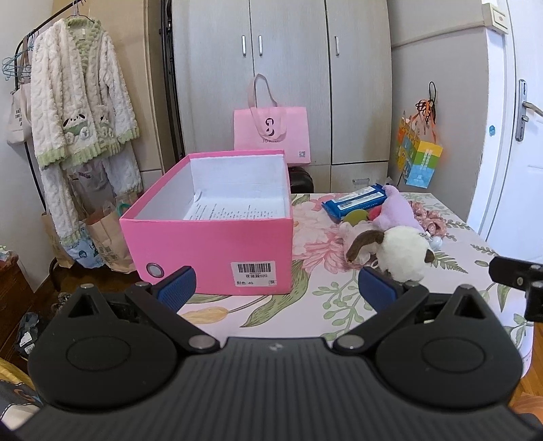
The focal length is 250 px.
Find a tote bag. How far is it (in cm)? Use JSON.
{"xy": [274, 127], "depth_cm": 102.6}
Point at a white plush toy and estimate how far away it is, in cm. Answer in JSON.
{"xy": [404, 253], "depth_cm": 28.4}
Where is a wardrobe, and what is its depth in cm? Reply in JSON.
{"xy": [323, 54], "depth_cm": 99.3}
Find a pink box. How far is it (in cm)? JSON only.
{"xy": [244, 234], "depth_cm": 26.0}
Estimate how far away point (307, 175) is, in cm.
108.3
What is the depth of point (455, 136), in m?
0.71
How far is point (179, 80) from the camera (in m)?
0.97
